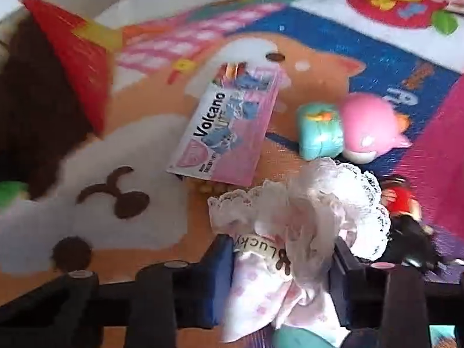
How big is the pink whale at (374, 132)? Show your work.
Real size: about 3.9 cm
Edges: (370, 93), (377, 157)
Apparent size = sqrt((377 - 370)^2 + (157 - 93)^2) = 64 px
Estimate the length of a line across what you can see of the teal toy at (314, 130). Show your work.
Real size: about 2.6 cm
Edges: (297, 132), (342, 129)
Apparent size = sqrt((342 - 297)^2 + (132 - 129)^2) = 45 px
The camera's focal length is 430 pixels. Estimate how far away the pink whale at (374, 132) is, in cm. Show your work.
Depth = focal length * real size / apparent size = 430 * 3.9 / 64 = 26.2 cm
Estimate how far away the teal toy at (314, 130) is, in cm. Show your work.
Depth = focal length * real size / apparent size = 430 * 2.6 / 45 = 24.8 cm
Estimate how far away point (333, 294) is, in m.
0.107
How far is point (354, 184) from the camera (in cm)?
13.8
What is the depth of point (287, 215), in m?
0.133
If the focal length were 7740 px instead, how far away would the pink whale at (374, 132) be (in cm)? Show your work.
Depth = focal length * real size / apparent size = 7740 * 3.9 / 64 = 471.7 cm
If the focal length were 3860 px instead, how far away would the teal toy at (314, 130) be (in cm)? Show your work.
Depth = focal length * real size / apparent size = 3860 * 2.6 / 45 = 223.0 cm
